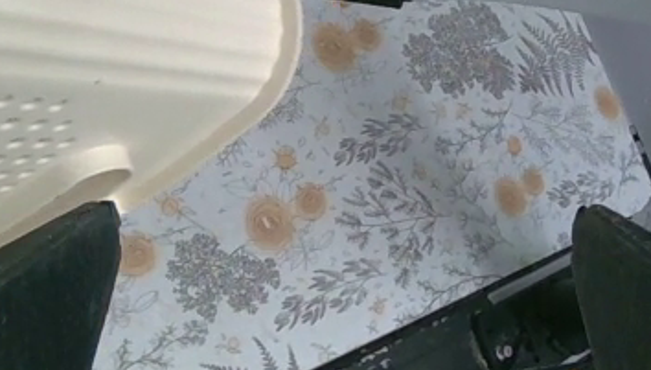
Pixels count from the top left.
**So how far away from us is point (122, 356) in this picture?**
Around 50.8 cm.

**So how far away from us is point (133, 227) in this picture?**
Around 53.4 cm.

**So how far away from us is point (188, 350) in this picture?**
Around 53.3 cm.

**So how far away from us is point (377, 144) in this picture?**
Around 66.9 cm.

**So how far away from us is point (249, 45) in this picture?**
Around 28.5 cm.

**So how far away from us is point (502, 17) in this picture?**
Around 80.7 cm.

